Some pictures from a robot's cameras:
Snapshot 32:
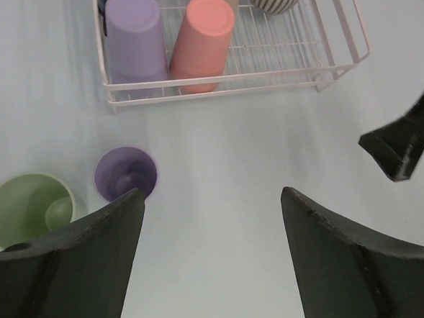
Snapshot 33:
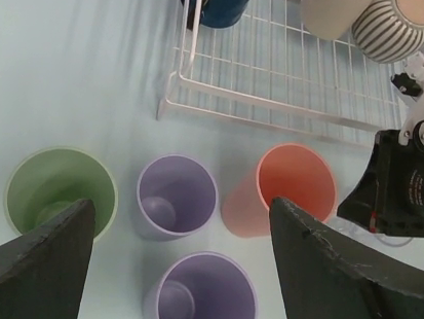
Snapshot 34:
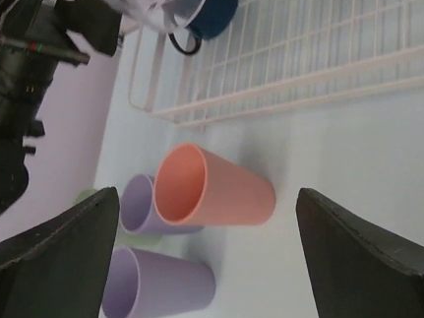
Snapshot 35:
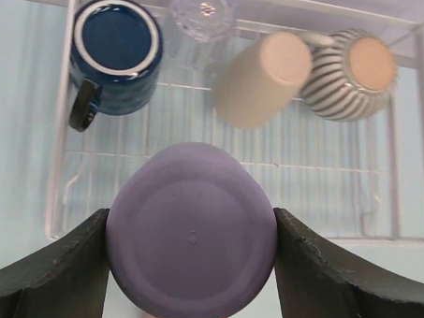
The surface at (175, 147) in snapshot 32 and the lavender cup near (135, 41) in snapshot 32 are 18.5 cm apart.
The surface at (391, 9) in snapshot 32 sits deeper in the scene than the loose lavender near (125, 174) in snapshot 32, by 21.7 cm.
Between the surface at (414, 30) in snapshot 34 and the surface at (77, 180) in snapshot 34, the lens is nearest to the surface at (414, 30) in snapshot 34.
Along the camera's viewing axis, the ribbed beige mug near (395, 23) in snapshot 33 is 54.8 cm out.
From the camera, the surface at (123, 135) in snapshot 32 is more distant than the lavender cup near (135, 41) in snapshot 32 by 12.7 cm.
